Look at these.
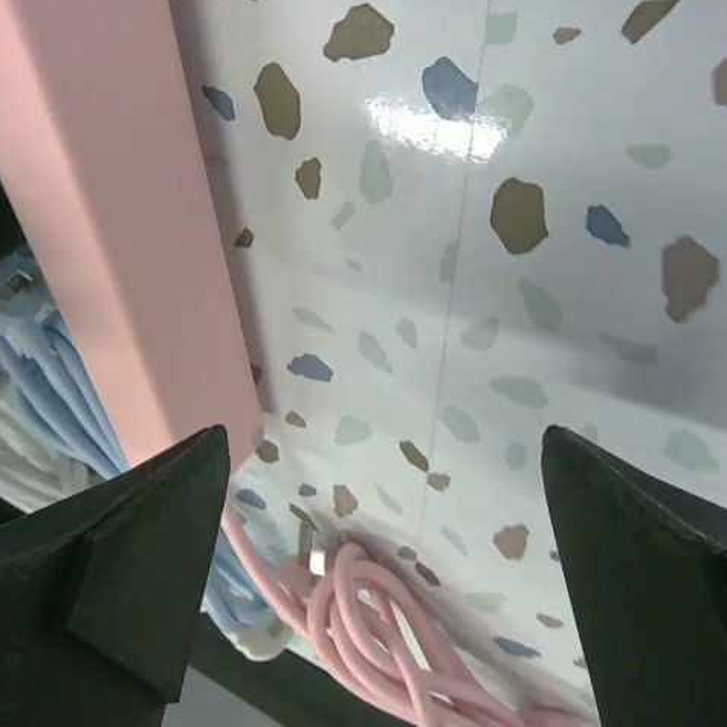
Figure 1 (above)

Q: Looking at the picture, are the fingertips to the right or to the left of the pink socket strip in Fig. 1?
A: right
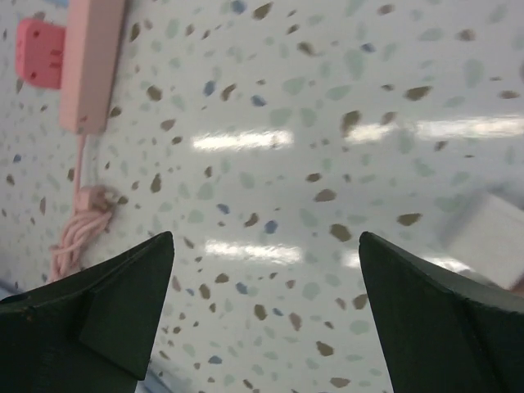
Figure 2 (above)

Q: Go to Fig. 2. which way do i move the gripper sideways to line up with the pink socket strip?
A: left
